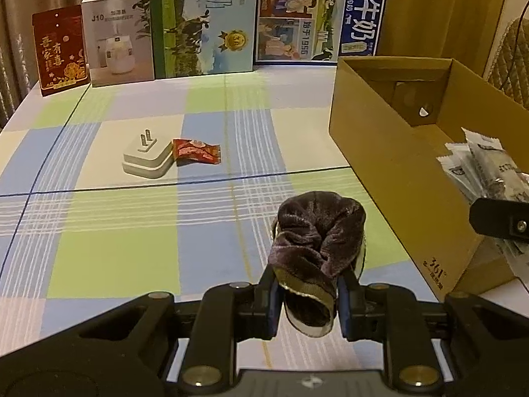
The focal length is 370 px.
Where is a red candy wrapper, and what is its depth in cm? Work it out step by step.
Pixel: (186, 149)
Edges: (172, 149), (220, 153)
Size in the image = √((220 − 172)² + (153 − 149)²) = 48 px
Physical size ≈ 6.8 cm
Distance from the camera = focal length × physical size ÷ size in the image = 370 × 6.8 ÷ 48 = 52.4 cm
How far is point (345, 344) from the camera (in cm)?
30.8
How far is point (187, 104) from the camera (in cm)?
61.3
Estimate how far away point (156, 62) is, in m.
0.66
